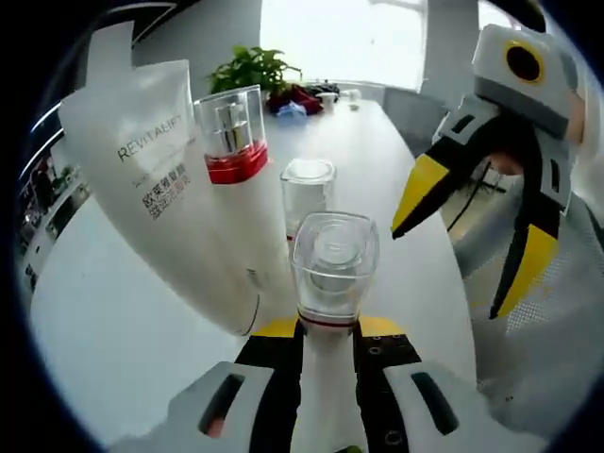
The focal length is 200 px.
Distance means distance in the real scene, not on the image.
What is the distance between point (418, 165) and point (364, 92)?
209.7 centimetres

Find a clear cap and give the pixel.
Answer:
(332, 274)

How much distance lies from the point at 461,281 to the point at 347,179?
9.35 inches

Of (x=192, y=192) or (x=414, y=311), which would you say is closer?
(x=192, y=192)

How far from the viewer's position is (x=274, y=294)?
17.6 cm

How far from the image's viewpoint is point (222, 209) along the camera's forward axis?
9.0 cm

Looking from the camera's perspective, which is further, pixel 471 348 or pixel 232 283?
pixel 471 348

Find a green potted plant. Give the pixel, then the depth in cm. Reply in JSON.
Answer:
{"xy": [247, 68], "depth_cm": 56.7}

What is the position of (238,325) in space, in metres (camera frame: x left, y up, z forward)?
(0.053, -0.059, 0.109)

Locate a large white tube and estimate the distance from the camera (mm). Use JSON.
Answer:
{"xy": [160, 179], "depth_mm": 47}

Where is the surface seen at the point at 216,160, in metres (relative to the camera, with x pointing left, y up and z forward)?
(0.055, 0.037, 0.089)

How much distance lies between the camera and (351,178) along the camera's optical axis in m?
0.336

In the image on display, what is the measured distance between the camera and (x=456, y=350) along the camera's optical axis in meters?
0.131

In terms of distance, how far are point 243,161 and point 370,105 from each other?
134.8cm

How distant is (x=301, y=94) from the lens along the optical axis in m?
0.705

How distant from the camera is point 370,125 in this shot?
655 mm

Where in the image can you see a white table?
(113, 330)

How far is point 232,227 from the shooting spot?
9.8 centimetres

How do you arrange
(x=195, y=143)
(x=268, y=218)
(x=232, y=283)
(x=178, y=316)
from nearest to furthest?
(x=195, y=143), (x=232, y=283), (x=268, y=218), (x=178, y=316)

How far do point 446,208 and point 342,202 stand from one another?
5.713 feet

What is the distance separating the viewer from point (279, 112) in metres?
0.600
